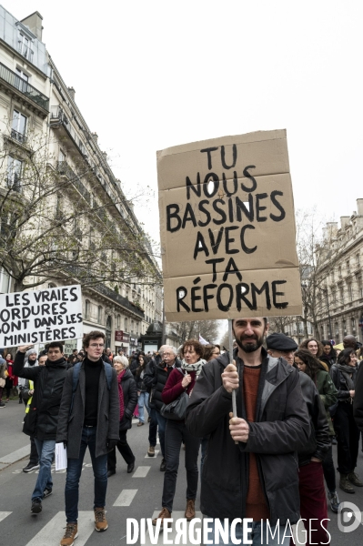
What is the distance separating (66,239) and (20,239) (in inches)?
64.3

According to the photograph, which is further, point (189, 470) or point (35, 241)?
point (35, 241)

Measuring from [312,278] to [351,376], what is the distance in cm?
2465

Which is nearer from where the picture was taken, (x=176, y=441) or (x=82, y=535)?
(x=82, y=535)

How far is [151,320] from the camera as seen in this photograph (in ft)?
207

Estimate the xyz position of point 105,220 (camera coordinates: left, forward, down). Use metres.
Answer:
(2.92, 15.74, -2.00)

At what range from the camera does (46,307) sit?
5461 millimetres

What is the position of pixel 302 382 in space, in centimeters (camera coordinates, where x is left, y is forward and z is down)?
(-101, 344, 91)

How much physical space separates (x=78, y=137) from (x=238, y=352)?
99.4 feet

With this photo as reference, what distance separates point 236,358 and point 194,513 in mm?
2912

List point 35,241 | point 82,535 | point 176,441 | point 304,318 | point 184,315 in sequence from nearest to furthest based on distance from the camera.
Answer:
point 184,315, point 82,535, point 176,441, point 35,241, point 304,318

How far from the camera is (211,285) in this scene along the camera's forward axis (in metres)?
2.74

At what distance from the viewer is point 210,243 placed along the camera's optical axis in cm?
284

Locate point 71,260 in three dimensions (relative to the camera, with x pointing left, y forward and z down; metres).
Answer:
(3.90, 14.60, -0.43)

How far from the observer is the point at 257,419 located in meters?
2.32

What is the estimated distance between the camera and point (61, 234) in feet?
49.7

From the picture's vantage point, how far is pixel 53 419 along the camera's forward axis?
5.00m

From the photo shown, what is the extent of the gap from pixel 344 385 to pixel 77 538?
12.9 feet

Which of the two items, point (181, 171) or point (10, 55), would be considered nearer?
point (181, 171)

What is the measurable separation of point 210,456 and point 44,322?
3673 mm

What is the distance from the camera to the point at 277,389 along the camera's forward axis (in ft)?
7.78

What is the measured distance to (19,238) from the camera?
558 inches

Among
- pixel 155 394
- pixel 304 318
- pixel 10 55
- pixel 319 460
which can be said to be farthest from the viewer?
pixel 304 318
